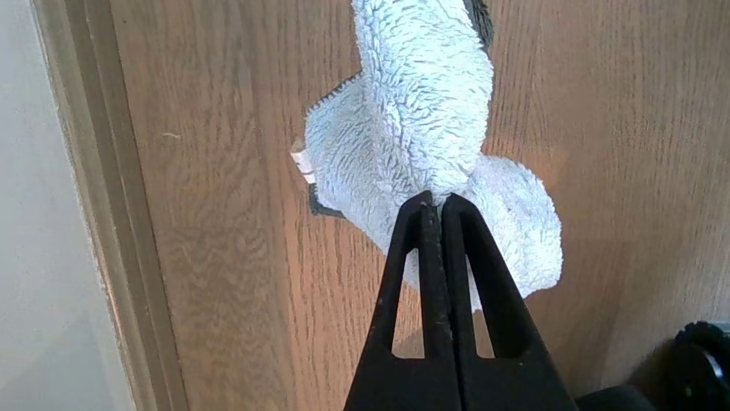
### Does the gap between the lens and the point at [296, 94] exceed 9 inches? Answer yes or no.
yes

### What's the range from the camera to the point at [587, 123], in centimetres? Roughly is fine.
The depth is 44 centimetres.

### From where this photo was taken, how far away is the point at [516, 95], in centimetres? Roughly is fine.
Roughly 44 centimetres from the viewpoint.

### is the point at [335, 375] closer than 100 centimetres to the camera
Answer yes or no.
yes

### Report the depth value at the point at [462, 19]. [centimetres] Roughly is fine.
The point at [462, 19] sits about 14 centimetres away.

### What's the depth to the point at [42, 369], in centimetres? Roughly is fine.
That's 38 centimetres.

